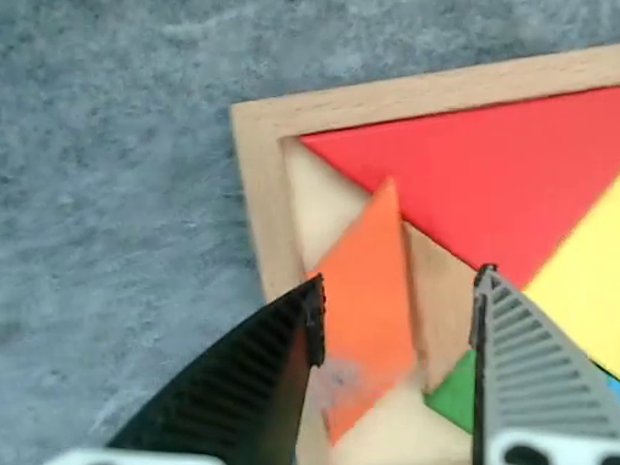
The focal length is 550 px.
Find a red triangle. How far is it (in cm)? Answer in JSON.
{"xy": [497, 180], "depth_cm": 13.3}
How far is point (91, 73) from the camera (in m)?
0.137
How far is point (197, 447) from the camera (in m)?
0.080
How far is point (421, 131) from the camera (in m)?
0.131
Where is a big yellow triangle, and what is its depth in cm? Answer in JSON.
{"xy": [619, 285], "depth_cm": 13.9}
